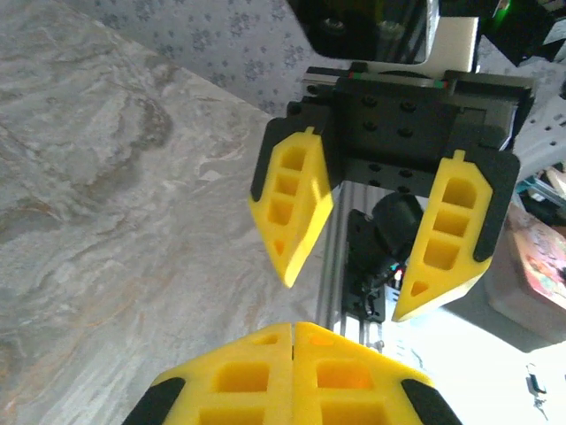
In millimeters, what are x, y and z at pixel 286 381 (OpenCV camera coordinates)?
(0, 31, 63)

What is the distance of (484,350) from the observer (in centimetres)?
56.4

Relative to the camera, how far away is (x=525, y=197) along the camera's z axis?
3.874 ft

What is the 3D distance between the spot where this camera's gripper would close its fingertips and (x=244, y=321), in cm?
33.2

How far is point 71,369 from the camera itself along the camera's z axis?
306mm

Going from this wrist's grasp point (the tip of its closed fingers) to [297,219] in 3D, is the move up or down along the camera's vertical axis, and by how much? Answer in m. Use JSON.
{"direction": "up", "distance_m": 0.033}

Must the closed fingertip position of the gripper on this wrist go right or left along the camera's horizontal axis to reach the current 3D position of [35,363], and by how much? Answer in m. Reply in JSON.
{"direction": "left", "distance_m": 0.219}

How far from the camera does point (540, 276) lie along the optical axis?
0.612 meters

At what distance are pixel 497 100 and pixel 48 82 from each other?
56.3cm

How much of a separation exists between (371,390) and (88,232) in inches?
15.84

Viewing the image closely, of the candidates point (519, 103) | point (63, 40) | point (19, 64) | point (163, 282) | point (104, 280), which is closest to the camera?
point (519, 103)

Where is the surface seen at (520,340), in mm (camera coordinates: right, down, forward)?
(423, 231, 622)

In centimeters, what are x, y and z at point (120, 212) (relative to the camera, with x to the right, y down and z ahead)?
(-20.1, 0.0, 41.8)

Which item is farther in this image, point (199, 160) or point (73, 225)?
point (199, 160)

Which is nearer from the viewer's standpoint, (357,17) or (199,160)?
(357,17)

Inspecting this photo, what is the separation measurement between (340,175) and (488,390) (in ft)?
1.685

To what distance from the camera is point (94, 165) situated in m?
0.439

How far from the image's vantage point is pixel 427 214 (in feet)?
0.414

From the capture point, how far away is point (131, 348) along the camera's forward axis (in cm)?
33.8

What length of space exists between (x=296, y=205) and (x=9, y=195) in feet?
1.243

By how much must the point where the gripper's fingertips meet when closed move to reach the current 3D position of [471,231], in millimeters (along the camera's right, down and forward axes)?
(63, -29, 28)

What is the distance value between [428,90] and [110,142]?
1.474 ft

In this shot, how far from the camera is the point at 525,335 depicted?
64.0 centimetres

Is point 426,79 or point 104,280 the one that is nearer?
point 426,79

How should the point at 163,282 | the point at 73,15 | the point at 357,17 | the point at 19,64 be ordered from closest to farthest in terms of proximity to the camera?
the point at 357,17 < the point at 163,282 < the point at 19,64 < the point at 73,15

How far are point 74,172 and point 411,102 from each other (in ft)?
1.378

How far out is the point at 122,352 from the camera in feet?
1.089
